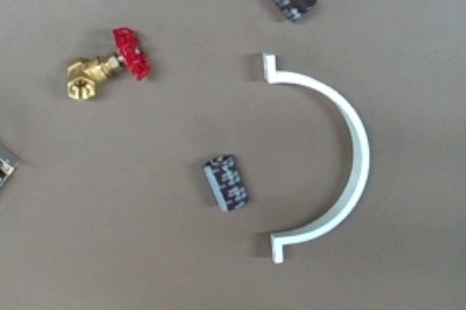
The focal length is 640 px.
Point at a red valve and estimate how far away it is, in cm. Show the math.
Location: (128, 46)
Endpoints: (120, 29), (144, 77)
Apparent span = √((144 - 120)² + (77 - 29)²) = 54 px
True span ≈ 4.7 cm
Depth = focal length × true span / apparent span = 640 × 4.7 / 54 = 55.7 cm
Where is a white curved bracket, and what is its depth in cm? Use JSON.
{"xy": [340, 210], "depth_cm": 59.7}
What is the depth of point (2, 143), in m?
0.614
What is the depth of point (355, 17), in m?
0.586
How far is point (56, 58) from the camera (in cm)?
59.8
